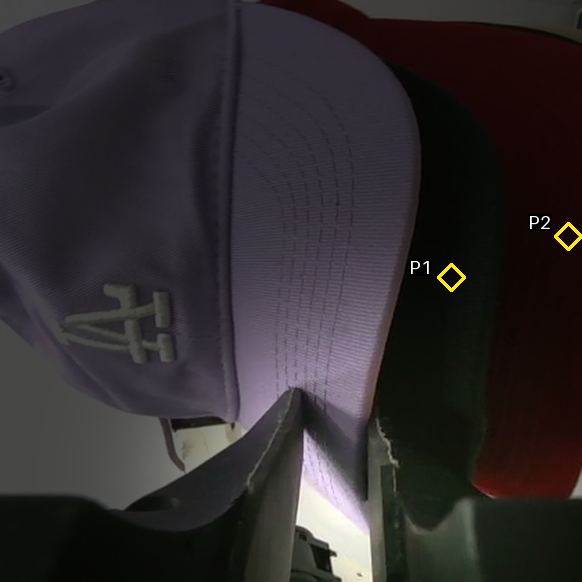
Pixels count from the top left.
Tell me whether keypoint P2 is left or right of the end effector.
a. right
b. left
a.
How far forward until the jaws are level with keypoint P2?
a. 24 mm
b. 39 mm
a.
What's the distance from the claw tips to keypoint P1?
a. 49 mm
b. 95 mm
a.
